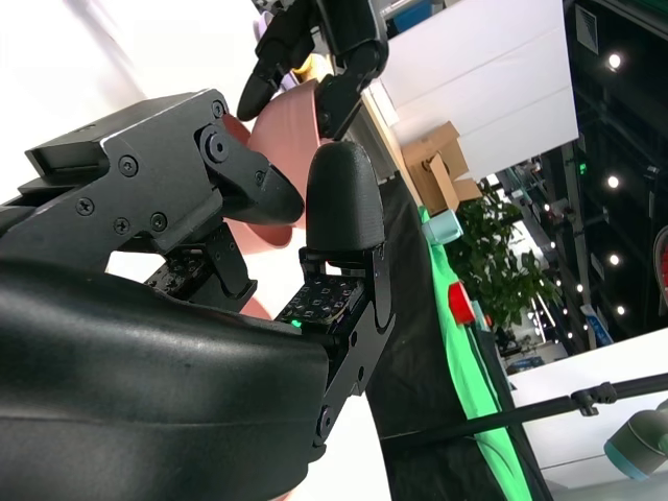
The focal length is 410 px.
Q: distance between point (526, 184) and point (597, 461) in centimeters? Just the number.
292.3
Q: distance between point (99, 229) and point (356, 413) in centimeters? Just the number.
49.1
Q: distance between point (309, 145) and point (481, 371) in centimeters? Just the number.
88.2
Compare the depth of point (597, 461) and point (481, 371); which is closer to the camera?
point (481, 371)
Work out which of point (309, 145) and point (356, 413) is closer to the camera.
point (309, 145)
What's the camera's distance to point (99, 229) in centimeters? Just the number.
7.1
